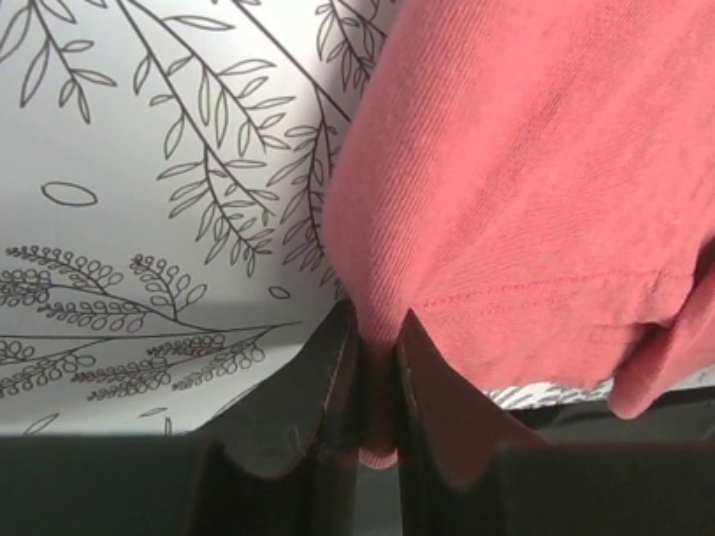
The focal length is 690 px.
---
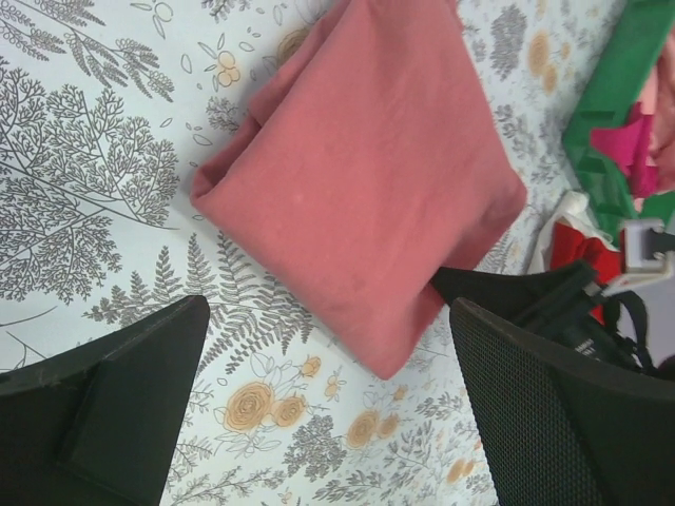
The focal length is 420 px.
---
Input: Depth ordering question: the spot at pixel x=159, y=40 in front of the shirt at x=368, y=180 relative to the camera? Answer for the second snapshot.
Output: Yes
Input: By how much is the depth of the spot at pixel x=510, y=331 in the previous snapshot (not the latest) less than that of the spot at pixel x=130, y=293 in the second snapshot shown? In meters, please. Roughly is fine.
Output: 0.04
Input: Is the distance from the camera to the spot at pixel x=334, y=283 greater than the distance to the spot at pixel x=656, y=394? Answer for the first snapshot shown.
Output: No
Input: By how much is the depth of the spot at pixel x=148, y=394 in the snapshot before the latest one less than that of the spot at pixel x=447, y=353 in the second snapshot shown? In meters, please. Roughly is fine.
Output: 0.33
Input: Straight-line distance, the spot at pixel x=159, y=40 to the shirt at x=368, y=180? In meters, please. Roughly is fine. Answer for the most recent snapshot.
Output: 0.14
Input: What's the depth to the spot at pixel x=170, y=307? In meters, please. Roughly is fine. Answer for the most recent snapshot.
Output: 0.13
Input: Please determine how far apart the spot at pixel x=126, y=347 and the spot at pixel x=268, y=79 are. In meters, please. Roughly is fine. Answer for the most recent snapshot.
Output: 0.19
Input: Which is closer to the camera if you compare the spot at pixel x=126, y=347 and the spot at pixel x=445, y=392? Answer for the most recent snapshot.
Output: spot at pixel x=126, y=347
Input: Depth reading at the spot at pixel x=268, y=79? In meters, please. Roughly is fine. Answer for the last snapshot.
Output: 0.24
